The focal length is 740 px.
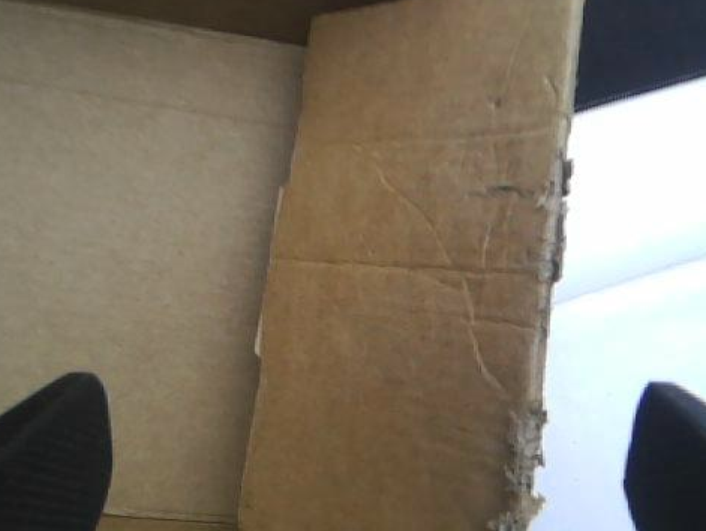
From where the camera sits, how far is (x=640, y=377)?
0.32 meters

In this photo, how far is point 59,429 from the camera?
104 mm

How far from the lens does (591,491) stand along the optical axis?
31.5cm

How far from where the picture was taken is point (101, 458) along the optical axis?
12.1 cm

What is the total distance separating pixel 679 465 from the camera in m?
0.11

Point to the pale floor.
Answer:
(696, 272)

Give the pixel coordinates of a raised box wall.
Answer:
(409,287)

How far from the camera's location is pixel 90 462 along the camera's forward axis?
11.6 cm

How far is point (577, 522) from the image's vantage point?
0.31 m

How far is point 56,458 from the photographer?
104 millimetres
